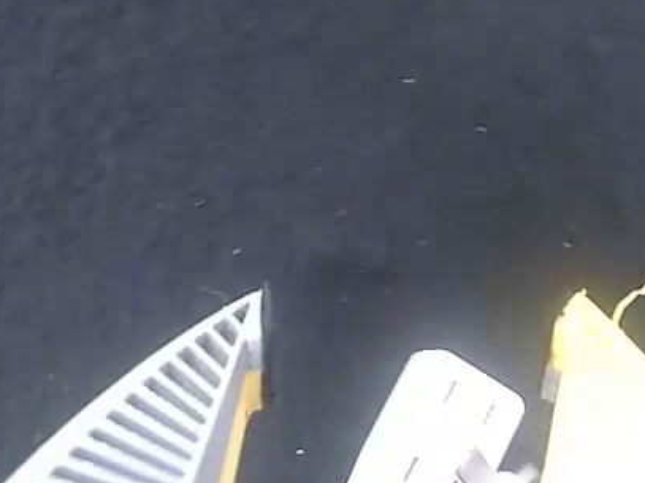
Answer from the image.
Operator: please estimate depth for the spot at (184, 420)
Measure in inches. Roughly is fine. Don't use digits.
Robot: Four inches
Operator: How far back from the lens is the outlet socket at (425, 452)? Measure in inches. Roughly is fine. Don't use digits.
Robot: Seven inches
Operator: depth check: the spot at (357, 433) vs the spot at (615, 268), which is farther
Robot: The spot at (615, 268)
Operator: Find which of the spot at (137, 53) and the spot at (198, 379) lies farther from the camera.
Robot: The spot at (137, 53)
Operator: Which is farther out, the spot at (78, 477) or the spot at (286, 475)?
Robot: The spot at (286, 475)
